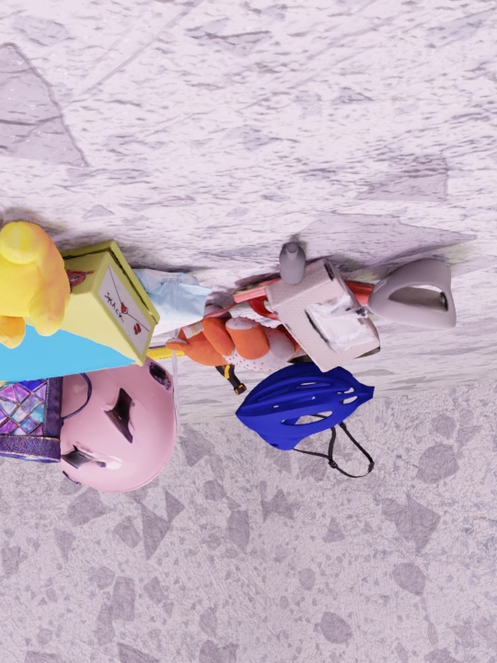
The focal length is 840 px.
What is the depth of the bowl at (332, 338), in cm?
141.4
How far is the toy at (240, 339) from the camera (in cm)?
120.8
